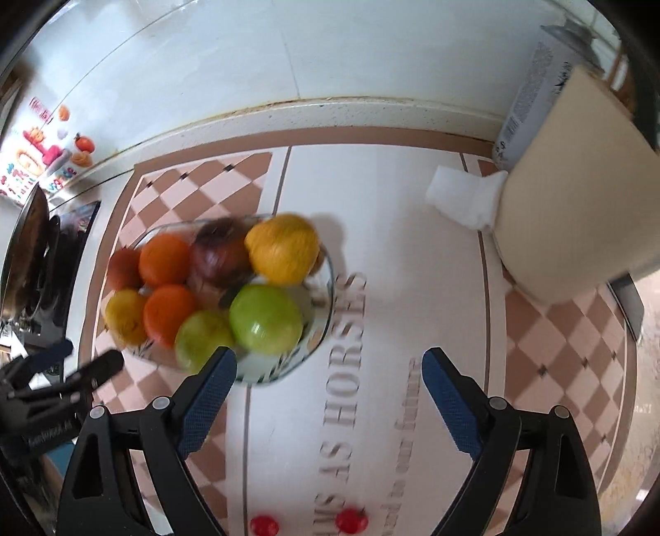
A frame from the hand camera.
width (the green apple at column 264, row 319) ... 5.7 cm
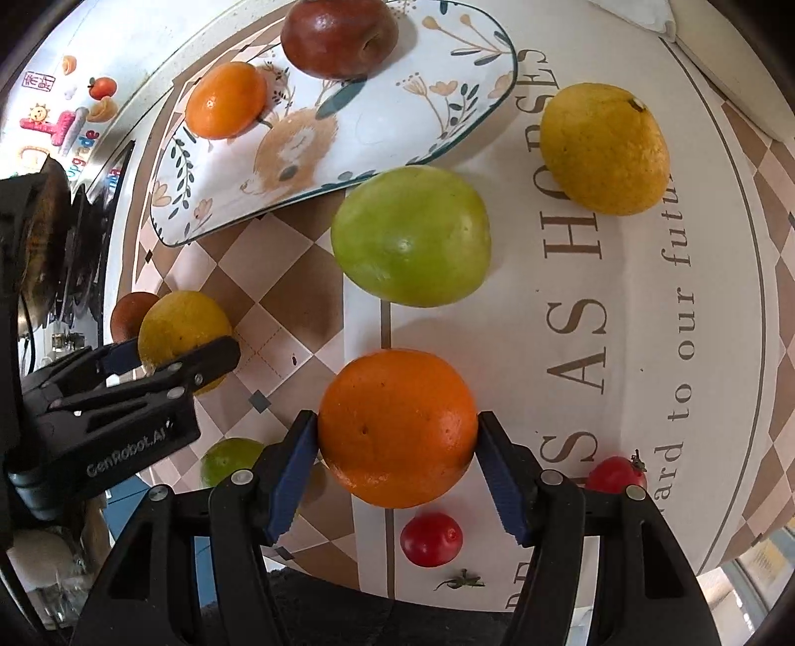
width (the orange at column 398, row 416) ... 5.5 cm
